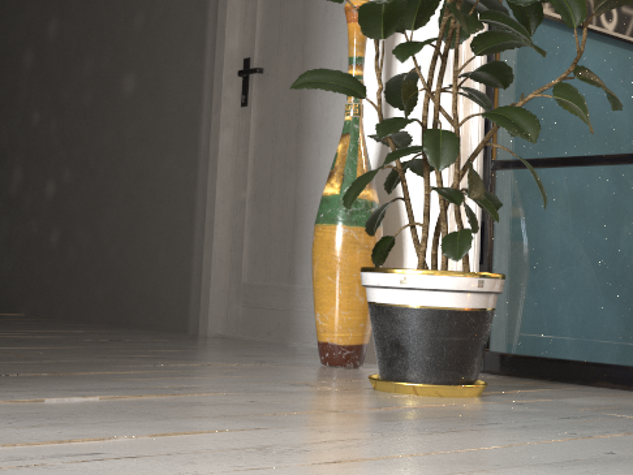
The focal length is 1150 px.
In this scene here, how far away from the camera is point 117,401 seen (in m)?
2.32

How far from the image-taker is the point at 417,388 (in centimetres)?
272

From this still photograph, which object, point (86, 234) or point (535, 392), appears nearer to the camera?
point (535, 392)

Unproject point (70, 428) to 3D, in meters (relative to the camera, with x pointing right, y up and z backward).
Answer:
(-0.39, -0.31, -1.88)

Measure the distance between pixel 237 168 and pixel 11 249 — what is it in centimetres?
177

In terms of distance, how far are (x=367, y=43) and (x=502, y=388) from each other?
4.30 feet

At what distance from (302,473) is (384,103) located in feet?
7.44

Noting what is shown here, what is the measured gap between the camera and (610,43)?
3266mm

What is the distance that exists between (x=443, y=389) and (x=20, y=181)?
383cm

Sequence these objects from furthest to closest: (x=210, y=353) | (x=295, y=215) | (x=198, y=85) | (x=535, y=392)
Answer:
(x=198, y=85), (x=295, y=215), (x=210, y=353), (x=535, y=392)

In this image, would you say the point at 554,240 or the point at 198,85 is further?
the point at 198,85

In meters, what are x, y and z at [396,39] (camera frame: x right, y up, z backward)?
(0.26, 0.64, -3.68)

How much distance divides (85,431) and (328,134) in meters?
2.72

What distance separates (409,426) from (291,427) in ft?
0.80

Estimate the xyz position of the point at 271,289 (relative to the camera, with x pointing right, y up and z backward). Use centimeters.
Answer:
(-18, -21, -463)

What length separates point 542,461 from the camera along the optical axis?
1.81 meters

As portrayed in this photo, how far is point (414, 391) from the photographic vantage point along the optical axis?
107 inches

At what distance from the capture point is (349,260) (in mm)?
3396

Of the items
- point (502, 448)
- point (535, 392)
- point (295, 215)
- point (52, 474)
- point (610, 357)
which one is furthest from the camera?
point (295, 215)

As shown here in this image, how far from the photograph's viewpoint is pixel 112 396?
236 cm

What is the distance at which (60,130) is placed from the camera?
18.8 ft

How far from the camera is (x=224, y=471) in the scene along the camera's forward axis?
1562mm

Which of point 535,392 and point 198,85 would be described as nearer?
point 535,392
